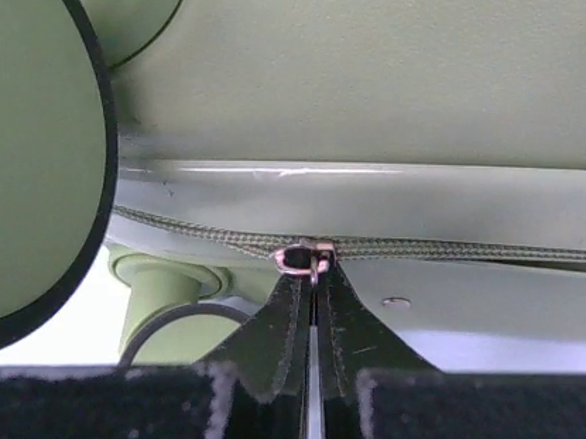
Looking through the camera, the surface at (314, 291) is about 12.1 centimeters away.
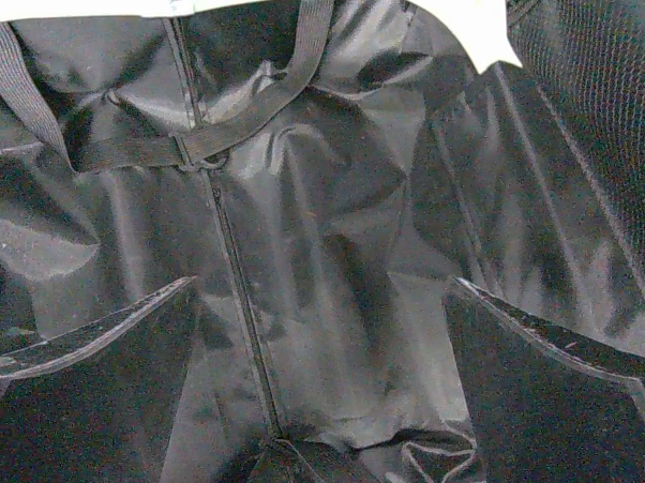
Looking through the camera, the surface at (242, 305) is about 31.2 centimeters away.
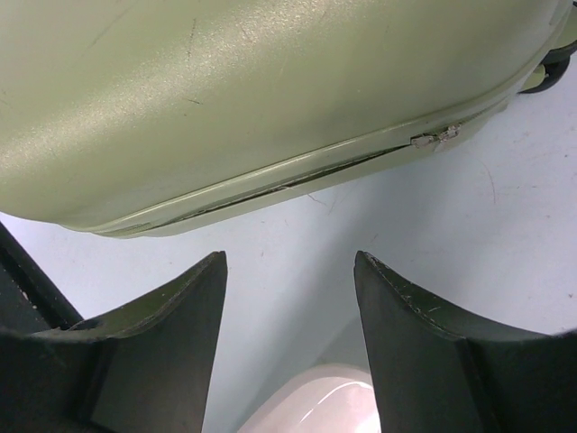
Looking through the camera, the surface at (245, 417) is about 35.9 centimeters away.
